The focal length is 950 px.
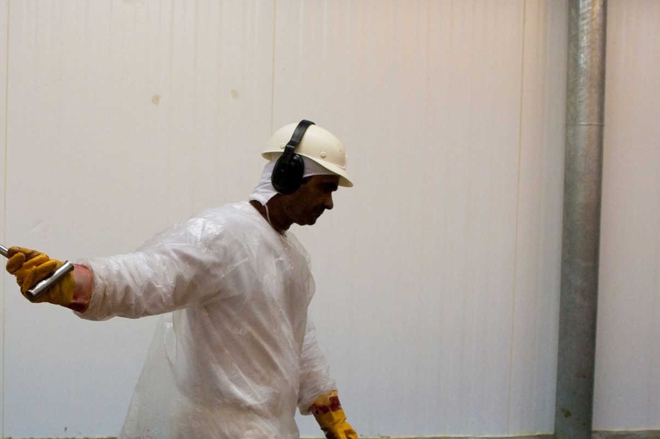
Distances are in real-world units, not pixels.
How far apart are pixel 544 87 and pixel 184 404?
8.74 ft

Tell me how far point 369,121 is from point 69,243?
4.67 ft

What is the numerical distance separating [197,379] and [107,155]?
5.75ft

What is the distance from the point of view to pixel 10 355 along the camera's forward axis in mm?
3935

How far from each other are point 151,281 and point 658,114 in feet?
10.6

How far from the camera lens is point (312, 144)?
2.61 metres

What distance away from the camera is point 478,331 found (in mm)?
4482

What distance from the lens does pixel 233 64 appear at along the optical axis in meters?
4.15

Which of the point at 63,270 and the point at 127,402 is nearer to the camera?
the point at 63,270

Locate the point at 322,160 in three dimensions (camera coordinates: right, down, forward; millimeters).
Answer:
(-23, -160, 2613)

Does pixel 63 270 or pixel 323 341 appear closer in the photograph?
pixel 63 270

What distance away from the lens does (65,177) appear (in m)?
3.97

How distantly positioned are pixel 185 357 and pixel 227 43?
6.40ft

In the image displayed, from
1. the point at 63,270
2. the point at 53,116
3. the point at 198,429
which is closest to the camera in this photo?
the point at 63,270

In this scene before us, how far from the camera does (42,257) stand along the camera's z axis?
1909 mm

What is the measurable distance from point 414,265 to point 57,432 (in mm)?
1755

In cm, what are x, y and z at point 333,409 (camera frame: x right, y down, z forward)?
(1, 59, 293)

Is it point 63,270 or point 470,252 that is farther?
point 470,252

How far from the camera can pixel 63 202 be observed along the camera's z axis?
396cm

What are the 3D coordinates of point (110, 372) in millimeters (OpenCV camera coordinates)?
(-951, 665, 4038)

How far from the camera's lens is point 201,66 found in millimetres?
4114

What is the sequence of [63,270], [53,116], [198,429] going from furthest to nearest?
[53,116]
[198,429]
[63,270]

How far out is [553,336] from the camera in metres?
4.57
